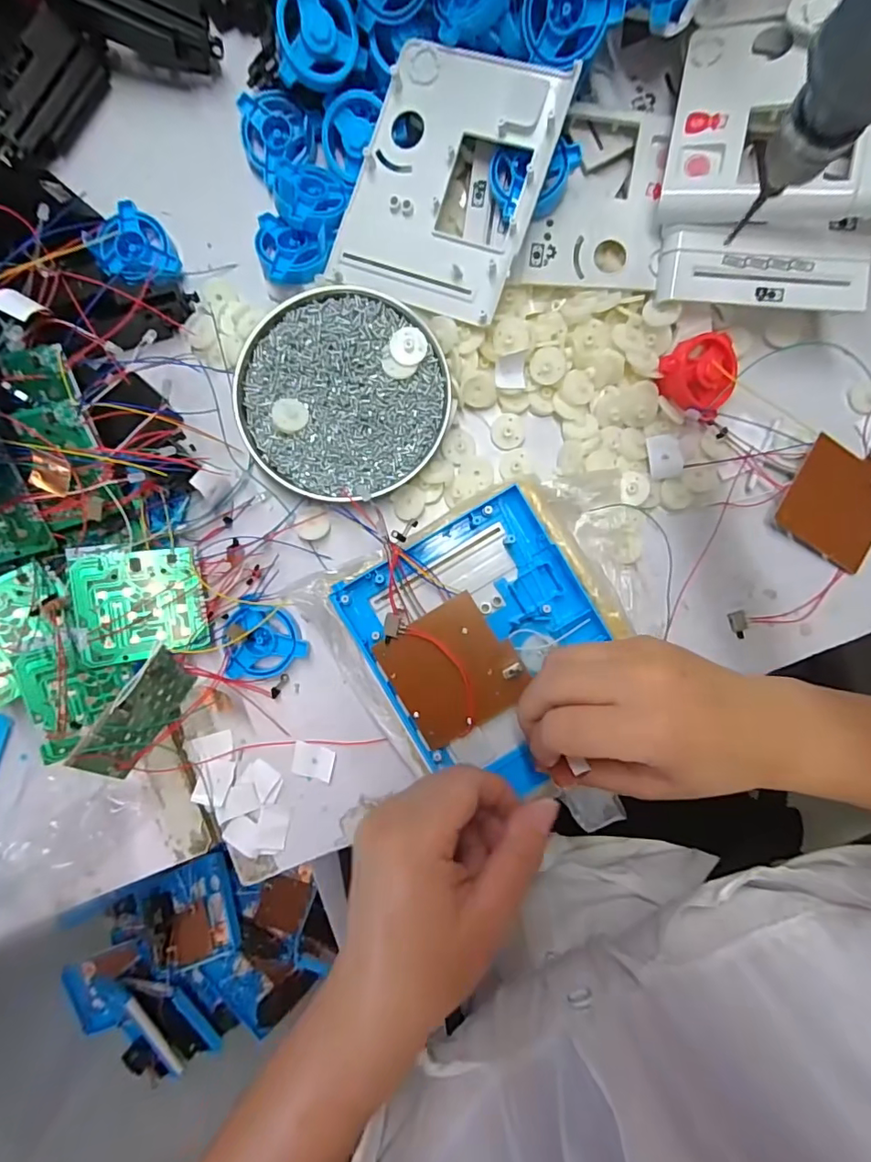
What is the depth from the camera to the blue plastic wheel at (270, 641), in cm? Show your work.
Opposite edges: (221, 642), (307, 642)
True size across the line of sight ≈ 5.7 cm
Apparent size = 307 − 221 = 86 px
Focal length ≈ 520 px
Depth = focal length × true size ÷ apparent size = 520 × 5.7 ÷ 86 = 34.5 cm
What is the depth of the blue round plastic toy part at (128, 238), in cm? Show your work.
Opposite edges: (107, 218), (176, 283)
True size across the line of sight ≈ 6.3 cm
Apparent size = √((176 − 107)² + (283 − 218)²) = 95 px
Depth = focal length × true size ÷ apparent size = 520 × 6.3 ÷ 95 = 34.5 cm
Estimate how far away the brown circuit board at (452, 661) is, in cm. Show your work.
Opposite edges: (420, 617), (484, 725)
True size across the line of sight ≈ 7.5 cm
Apparent size = √((484 − 420)² + (725 − 617)²) = 126 px
Depth = focal length × true size ÷ apparent size = 520 × 7.5 ÷ 126 = 31.0 cm
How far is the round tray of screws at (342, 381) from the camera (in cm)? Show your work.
Opposite edges: (232, 394), (452, 394)
True size across the line of sight ≈ 14.3 cm
Apparent size = 452 − 232 = 220 px
Depth = focal length × true size ÷ apparent size = 520 × 14.3 ÷ 220 = 33.8 cm
